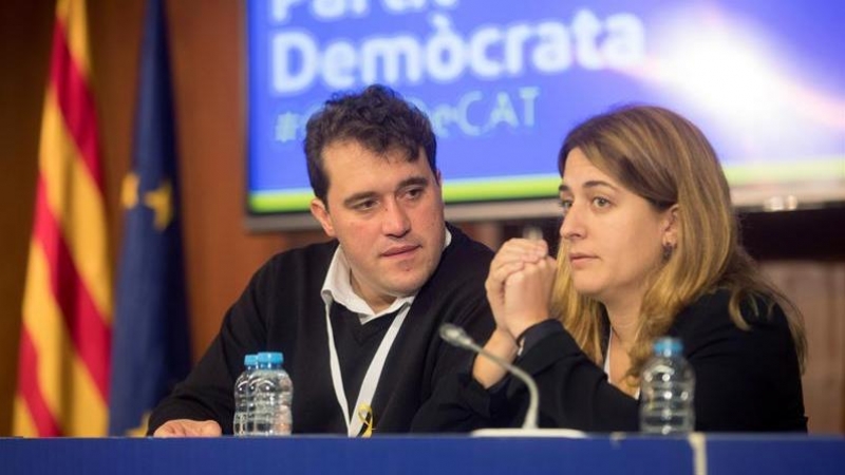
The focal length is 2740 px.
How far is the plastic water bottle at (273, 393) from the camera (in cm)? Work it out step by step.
Edge pixels: (271, 351), (270, 435)
Physical size across the view ≈ 18.3 cm
Apparent size = √((271 − 270)² + (435 − 351)²) = 84 px
Distance from the camera = focal length × physical size / apparent size = 2740 × 18.3 / 84 = 596.9 cm
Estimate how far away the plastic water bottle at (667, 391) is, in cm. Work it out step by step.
Edge pixels: (667, 336), (667, 435)
Physical size across the view ≈ 16.9 cm
Apparent size = 435 − 336 = 99 px
Distance from the camera = focal length × physical size / apparent size = 2740 × 16.9 / 99 = 467.7 cm
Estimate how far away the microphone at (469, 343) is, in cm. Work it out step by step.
Edge pixels: (445, 323), (538, 427)
Physical size across the view ≈ 22.0 cm
Apparent size = √((538 − 445)² + (427 − 323)²) = 140 px
Distance from the camera = focal length × physical size / apparent size = 2740 × 22.0 / 140 = 430.6 cm
